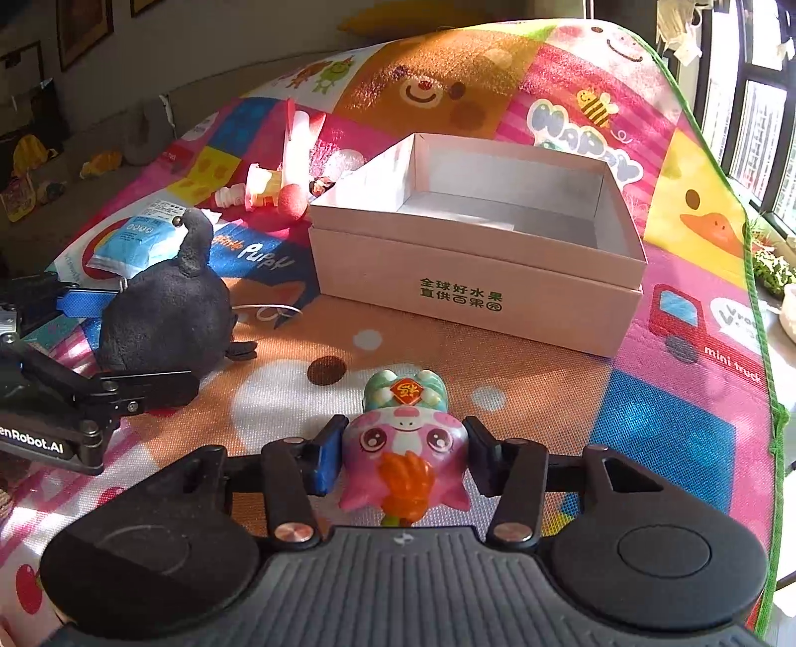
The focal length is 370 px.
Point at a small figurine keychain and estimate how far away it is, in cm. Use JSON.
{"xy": [404, 452], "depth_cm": 10.2}
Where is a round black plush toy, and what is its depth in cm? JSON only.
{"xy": [172, 320], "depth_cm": 16.2}
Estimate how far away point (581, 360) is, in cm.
20.1
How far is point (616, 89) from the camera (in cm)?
31.1
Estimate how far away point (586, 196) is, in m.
0.314
